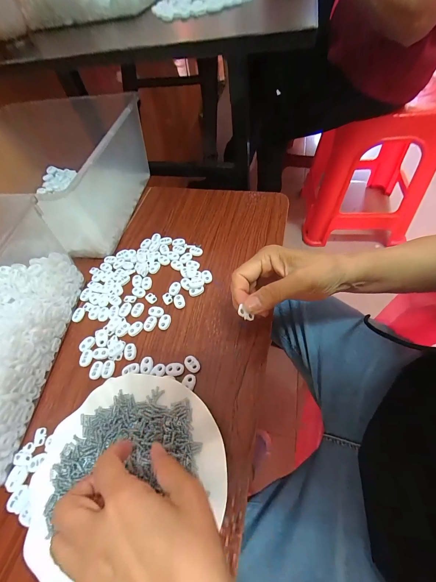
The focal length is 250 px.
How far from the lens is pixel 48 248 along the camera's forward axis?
42.7 centimetres

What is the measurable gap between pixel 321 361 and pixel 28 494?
0.405 metres

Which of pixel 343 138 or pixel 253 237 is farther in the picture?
pixel 343 138

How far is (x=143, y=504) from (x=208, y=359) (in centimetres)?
16.8

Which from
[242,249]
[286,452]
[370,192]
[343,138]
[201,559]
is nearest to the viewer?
[201,559]

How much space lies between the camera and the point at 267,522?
0.327 m

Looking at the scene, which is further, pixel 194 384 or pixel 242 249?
pixel 242 249

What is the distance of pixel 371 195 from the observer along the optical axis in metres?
1.222

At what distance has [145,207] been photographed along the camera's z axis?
479 mm

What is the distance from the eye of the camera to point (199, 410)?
0.872ft

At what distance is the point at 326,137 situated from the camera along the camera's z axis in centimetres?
104.5

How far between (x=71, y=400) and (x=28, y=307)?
0.145 m

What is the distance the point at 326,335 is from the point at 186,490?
1.045 ft

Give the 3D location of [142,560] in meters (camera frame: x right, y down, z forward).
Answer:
(-0.043, 0.153, 0.142)

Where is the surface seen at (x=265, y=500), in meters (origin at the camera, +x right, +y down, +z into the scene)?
(0.066, 0.294, 0.351)

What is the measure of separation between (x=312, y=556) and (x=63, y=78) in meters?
0.861

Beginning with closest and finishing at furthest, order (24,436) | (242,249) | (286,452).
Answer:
(24,436), (242,249), (286,452)

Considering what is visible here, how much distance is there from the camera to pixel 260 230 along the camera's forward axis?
429 millimetres

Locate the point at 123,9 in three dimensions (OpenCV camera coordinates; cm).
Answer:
(-17.1, -51.0, 45.4)

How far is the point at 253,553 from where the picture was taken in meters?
0.304

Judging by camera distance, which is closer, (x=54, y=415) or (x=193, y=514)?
(x=193, y=514)

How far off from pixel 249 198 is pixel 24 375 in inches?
17.04

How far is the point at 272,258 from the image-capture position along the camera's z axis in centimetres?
25.9
